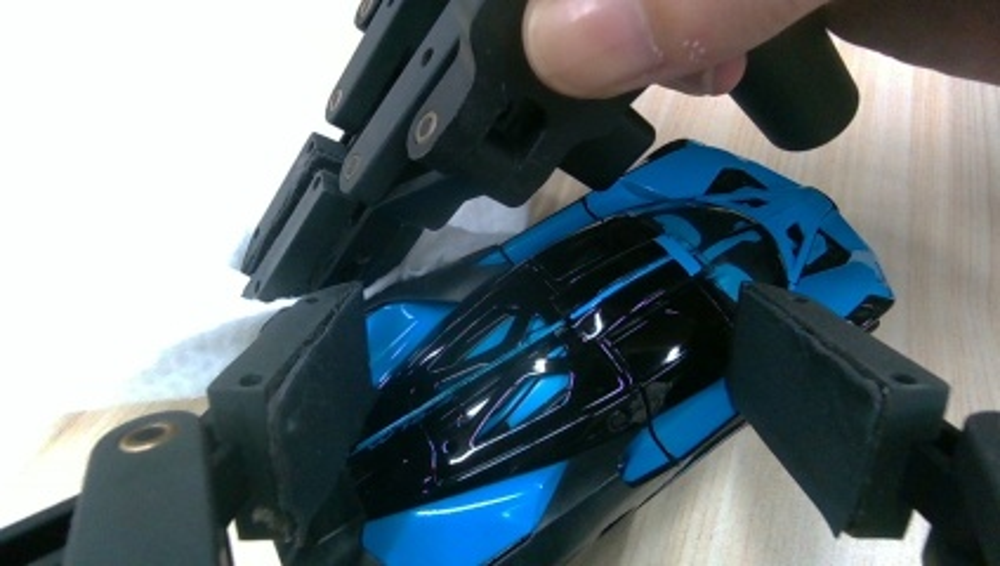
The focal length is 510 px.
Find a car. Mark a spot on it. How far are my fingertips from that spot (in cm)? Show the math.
Where the fingertips would meet: at (544, 317), depth ≈ 11.4 cm
Car: at (550, 347), depth ≈ 9.0 cm
Forward = object depth − fingertip depth = 9.0 − 11.4 = -2.4 cm
Right of the fingertips ≈ -0.1 cm
Down from the fingertips ≈ 0.4 cm
Straight-line distance = √(forward² + right² + down²) = √((-2.4)² + (-0.1)² + 0.4²) = 2.4 cm
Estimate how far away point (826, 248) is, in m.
0.115
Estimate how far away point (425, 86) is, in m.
0.075
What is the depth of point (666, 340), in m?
0.091
